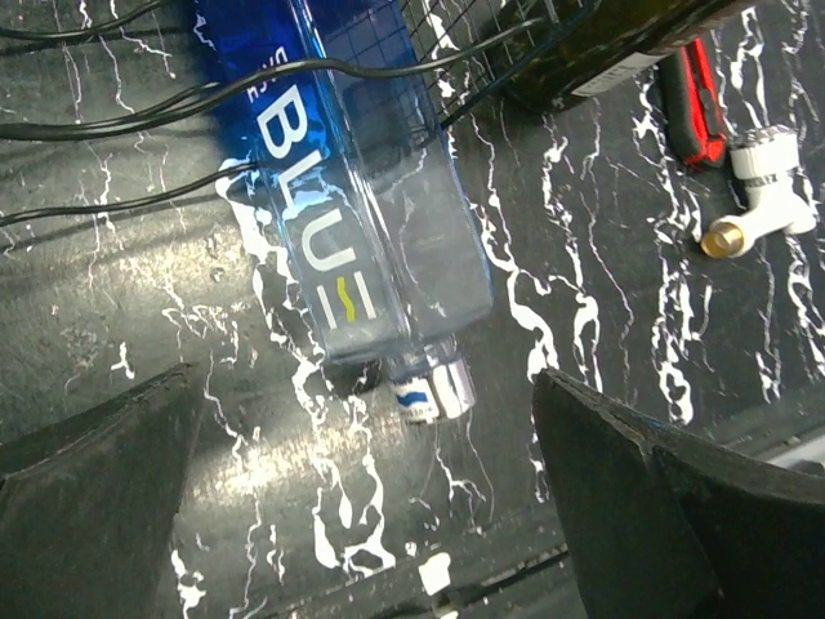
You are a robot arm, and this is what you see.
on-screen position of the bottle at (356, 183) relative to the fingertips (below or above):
above
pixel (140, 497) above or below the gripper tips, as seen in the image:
below
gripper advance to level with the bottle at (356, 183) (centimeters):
8.2
